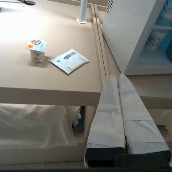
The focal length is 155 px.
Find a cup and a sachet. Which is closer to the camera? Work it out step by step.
Cup: pixel (36, 50), depth ~ 52.0 cm
Sachet: pixel (69, 60), depth ~ 60.3 cm
Comparison: 52.0 < 60.3
Answer: cup
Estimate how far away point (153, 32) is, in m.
0.651
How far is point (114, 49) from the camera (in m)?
0.657
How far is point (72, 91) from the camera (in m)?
0.522
